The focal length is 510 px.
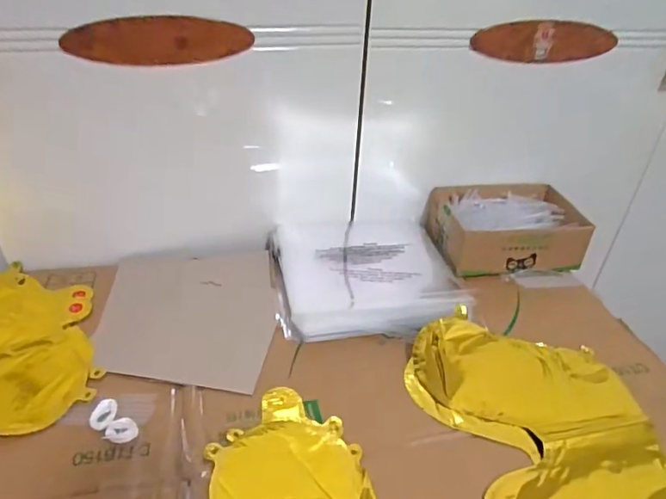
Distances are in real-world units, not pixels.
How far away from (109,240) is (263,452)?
381mm

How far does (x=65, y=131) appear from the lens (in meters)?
0.60

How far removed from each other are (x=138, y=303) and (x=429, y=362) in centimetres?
36.3

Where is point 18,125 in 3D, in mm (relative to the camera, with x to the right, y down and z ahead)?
(-353, -140, 577)

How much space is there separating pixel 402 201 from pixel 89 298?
1.481 ft

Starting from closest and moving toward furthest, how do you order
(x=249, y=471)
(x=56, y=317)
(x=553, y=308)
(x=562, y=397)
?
(x=249, y=471) → (x=562, y=397) → (x=56, y=317) → (x=553, y=308)

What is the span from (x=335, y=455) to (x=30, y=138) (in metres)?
0.49

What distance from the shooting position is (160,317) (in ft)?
2.15

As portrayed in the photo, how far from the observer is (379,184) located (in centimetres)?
75.8

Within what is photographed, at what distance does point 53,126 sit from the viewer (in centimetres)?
59.4

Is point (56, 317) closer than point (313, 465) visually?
No

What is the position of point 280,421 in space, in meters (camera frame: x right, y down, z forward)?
(-0.049, 0.159, 0.476)

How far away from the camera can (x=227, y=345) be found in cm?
70.8

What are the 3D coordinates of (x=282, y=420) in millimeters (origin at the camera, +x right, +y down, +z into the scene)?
(-47, 160, 480)

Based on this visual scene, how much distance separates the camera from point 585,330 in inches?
24.50

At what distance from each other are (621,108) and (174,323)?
27.86 inches

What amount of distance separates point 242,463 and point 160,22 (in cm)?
46.9

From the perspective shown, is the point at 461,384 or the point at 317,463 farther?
the point at 461,384

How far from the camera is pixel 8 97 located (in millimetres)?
556

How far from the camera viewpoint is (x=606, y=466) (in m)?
0.45

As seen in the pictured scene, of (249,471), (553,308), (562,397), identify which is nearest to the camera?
(249,471)

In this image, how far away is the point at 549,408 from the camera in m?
0.50
